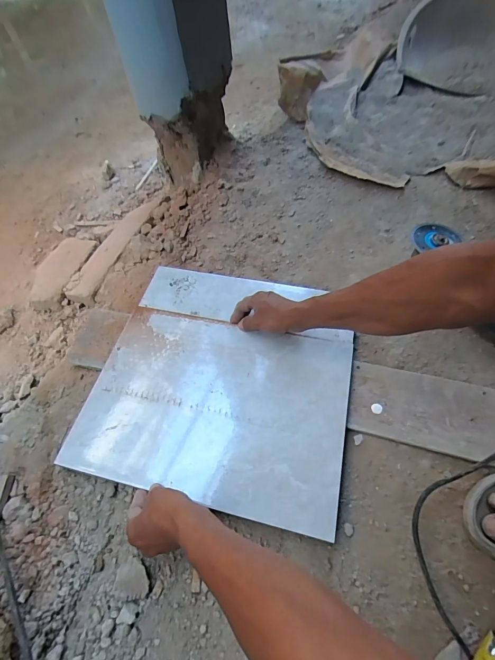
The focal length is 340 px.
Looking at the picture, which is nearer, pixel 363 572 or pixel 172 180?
pixel 363 572

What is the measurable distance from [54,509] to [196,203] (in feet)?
2.208

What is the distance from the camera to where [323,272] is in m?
0.670

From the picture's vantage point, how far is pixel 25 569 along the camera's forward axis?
43.7 cm

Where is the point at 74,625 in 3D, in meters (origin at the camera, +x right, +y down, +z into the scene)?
(-0.211, 0.362, 0.411)

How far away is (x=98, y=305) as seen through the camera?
726mm

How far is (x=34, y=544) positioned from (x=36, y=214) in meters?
0.944

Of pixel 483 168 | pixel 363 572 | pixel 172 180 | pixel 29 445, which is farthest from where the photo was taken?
pixel 172 180

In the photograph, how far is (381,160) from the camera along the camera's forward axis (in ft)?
2.795

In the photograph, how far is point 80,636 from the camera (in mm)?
403

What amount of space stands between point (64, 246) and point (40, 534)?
0.652 m

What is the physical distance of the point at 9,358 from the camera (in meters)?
0.763

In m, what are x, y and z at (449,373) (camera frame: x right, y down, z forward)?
(0.336, 0.072, 0.558)

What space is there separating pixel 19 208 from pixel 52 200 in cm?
10.3

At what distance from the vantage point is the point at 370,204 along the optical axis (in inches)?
30.94

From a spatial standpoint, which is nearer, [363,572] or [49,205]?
[363,572]

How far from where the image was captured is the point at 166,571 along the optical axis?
1.424 ft

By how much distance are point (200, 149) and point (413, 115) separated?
674mm

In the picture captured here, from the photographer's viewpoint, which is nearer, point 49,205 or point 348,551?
point 348,551

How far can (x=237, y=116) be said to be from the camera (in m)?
1.297

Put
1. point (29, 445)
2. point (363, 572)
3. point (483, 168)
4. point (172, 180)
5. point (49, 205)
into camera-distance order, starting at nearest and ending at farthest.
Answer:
point (363, 572), point (29, 445), point (483, 168), point (172, 180), point (49, 205)

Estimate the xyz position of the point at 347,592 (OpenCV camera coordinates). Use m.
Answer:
(0.124, 0.324, 0.415)

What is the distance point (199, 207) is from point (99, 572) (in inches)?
28.21
